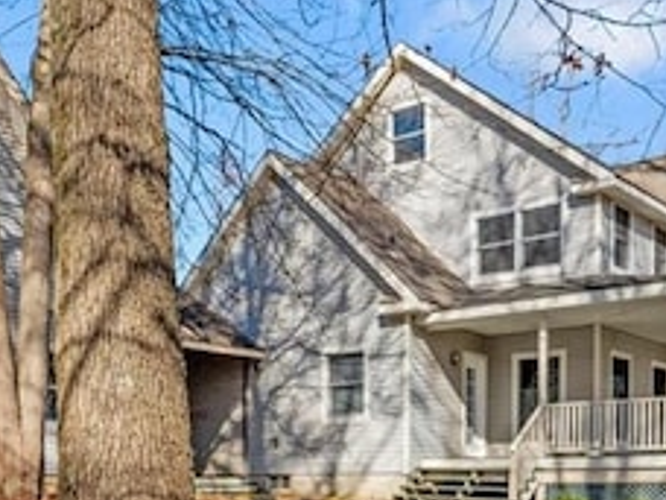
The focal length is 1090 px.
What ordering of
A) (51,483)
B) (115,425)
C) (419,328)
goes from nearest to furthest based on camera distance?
(115,425) < (51,483) < (419,328)

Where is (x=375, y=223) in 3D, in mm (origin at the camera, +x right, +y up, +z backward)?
(760, 502, -20883)

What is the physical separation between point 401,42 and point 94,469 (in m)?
3.73

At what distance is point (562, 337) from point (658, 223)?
2.93m

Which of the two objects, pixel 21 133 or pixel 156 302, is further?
pixel 21 133

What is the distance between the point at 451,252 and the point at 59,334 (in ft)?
56.6

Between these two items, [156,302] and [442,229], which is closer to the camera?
[156,302]

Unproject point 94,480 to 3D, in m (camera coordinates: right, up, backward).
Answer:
(-0.98, -0.95, -4.39)

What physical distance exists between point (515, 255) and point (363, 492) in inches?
203

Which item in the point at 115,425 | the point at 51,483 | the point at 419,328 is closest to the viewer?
the point at 115,425

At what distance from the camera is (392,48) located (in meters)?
7.07

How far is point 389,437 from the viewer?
18924 mm

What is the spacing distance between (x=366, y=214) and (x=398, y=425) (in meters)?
4.27

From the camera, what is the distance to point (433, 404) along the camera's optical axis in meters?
19.2

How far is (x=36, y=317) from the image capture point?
12.3 metres

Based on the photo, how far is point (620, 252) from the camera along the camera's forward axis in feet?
65.5

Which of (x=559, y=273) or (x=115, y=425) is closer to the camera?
(x=115, y=425)

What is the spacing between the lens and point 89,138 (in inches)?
182

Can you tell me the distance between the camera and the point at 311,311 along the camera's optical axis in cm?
2043

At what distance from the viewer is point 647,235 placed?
20856mm

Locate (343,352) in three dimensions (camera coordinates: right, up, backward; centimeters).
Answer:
(14, -184, -1974)

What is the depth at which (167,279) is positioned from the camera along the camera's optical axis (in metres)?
4.70

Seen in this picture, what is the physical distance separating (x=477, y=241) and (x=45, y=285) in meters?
10.8
